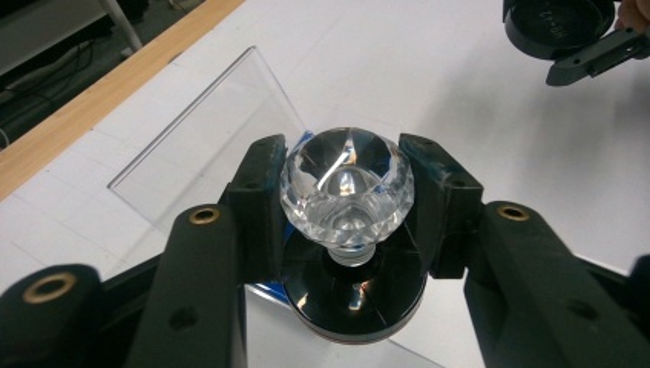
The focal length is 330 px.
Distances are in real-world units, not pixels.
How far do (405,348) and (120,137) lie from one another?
0.32m

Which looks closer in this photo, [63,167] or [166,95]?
[63,167]

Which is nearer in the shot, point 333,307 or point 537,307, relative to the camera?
point 537,307

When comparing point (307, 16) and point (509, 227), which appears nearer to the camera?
point (509, 227)

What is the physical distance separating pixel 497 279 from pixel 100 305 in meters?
0.08

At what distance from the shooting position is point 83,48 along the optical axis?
1.65m

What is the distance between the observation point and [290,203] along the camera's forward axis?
94 millimetres

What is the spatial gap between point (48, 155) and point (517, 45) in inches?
17.34

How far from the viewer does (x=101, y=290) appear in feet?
0.20

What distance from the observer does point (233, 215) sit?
0.08m

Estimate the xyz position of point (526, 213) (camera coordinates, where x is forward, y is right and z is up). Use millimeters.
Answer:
(77, 47, -7)

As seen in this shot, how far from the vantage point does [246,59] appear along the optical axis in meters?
0.23

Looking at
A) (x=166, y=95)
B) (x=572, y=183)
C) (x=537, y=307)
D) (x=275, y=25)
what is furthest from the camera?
(x=275, y=25)

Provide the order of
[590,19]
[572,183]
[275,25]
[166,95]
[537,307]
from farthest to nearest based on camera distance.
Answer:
[275,25], [166,95], [572,183], [590,19], [537,307]

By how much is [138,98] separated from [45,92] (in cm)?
160.0

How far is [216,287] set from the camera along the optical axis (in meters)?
0.06

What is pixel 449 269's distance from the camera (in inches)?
3.50

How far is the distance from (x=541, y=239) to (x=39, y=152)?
0.46 meters

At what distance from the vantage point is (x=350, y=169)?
0.10 m

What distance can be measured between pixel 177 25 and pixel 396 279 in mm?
520

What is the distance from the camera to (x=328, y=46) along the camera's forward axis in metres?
0.39

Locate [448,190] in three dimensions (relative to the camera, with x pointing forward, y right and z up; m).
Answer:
(0.081, 0.030, -0.002)

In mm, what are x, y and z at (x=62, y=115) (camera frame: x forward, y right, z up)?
(389, -310, 80)
